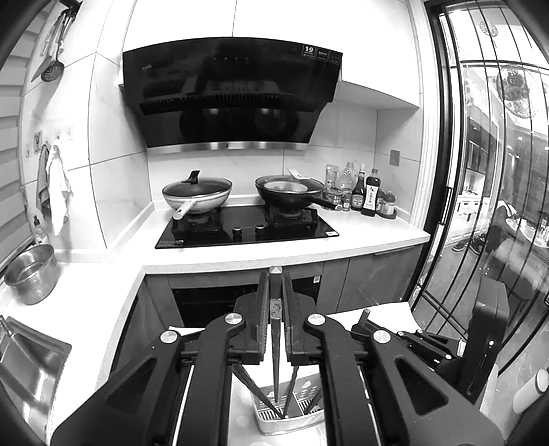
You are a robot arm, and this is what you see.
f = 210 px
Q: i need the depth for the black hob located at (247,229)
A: About 897 millimetres.
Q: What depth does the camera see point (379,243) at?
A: About 828 millimetres.
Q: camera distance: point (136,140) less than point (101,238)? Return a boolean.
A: False
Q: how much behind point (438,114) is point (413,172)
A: About 248 millimetres.
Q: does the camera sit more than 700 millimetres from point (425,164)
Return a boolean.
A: True
